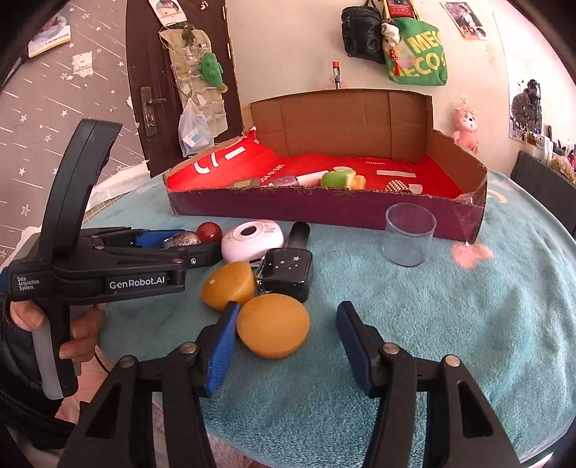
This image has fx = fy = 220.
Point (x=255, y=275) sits 14 cm from the camera.
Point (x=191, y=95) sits 87 cm from the camera.
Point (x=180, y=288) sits 12 cm from the camera.
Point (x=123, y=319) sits 14 cm from the camera.
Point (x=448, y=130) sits 86 cm from the camera.
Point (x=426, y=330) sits 10 cm from the camera.
